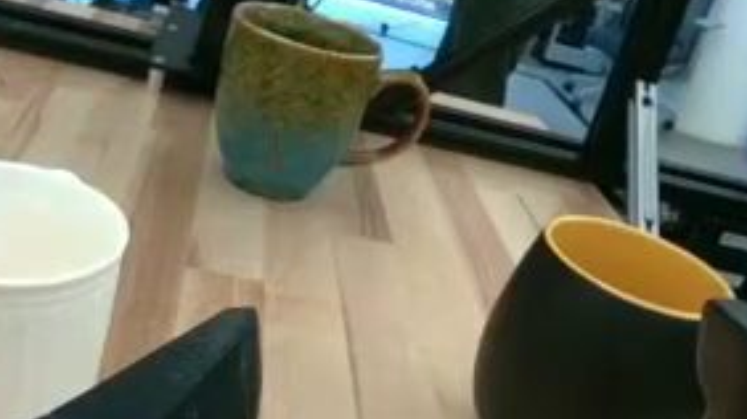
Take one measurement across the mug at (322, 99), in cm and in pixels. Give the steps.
Physical size: about 12.9 cm
Edge pixels: (298, 197), (341, 25)
Size in pixels = sqrt((341 - 298)^2 + (197 - 25)^2) = 177 px
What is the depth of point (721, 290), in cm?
37.9
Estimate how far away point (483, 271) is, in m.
0.586
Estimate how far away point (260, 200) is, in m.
0.587
